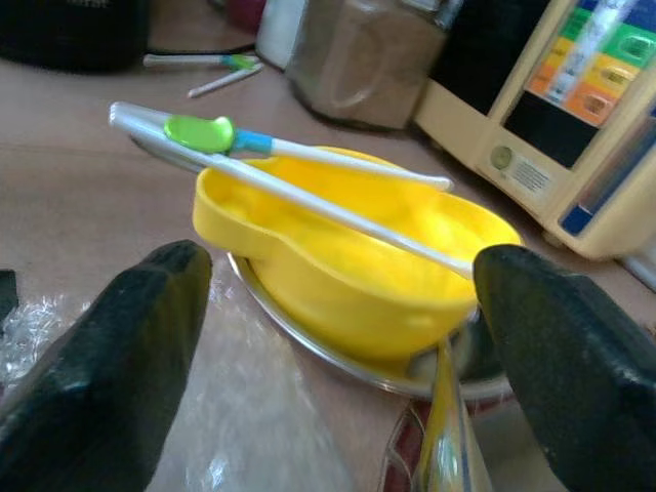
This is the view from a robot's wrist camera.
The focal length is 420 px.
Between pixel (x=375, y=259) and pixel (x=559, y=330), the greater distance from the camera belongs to pixel (x=375, y=259).
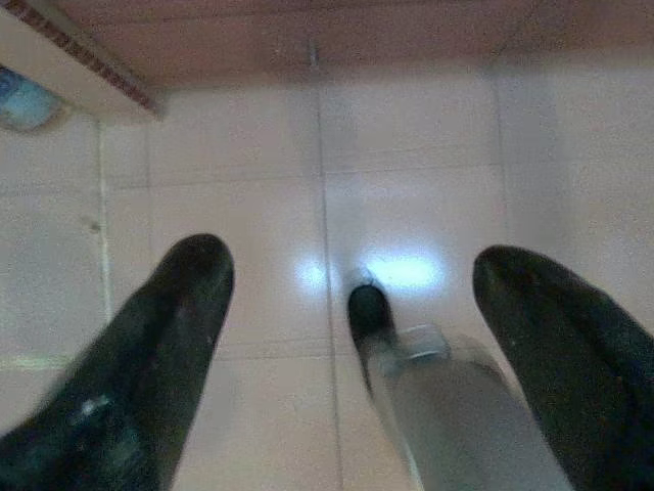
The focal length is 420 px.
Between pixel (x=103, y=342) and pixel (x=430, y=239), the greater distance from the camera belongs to pixel (x=430, y=239).
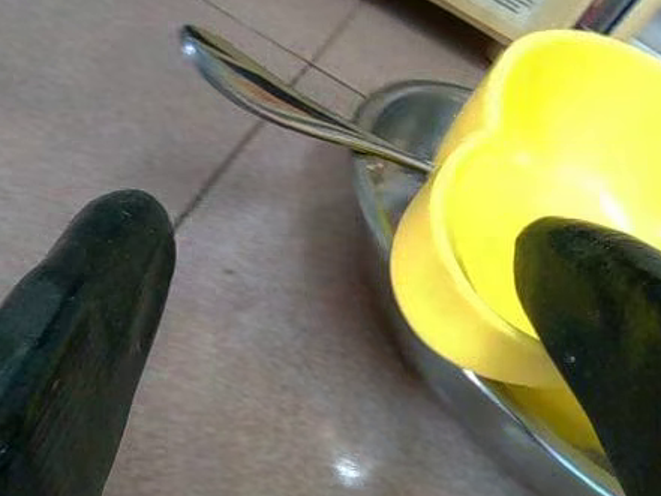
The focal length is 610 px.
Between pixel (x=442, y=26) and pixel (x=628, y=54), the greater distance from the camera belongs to pixel (x=442, y=26).
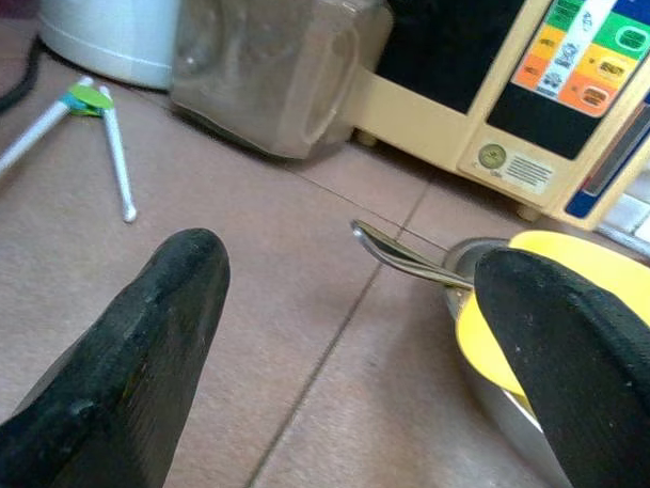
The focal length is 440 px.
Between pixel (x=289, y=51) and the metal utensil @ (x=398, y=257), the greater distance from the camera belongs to pixel (x=289, y=51).
